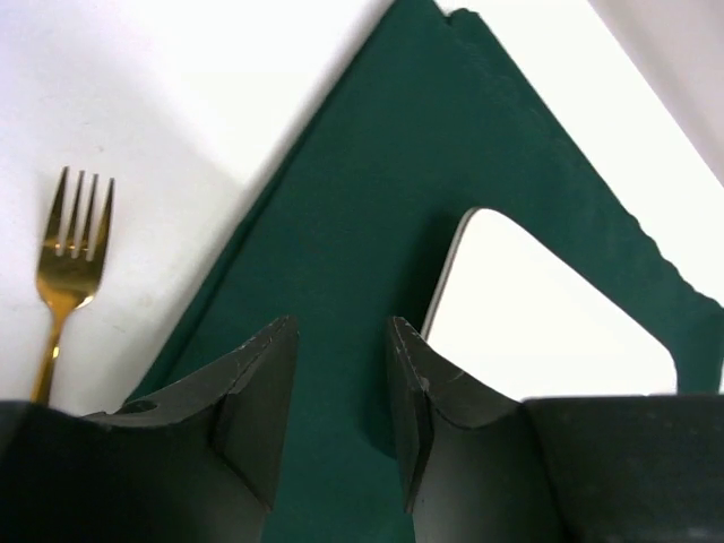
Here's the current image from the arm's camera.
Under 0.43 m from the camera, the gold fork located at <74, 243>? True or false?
True.

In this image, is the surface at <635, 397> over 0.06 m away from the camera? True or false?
False.

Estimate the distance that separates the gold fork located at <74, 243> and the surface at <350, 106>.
About 0.162 m.

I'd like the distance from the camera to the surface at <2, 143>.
About 0.181 m.

